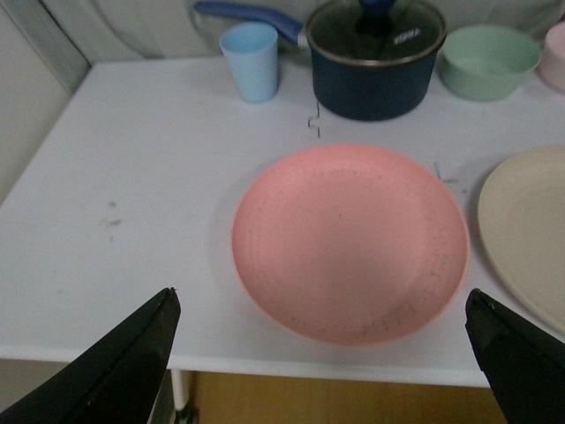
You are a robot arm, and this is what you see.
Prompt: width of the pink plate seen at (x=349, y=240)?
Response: ~224 millimetres.

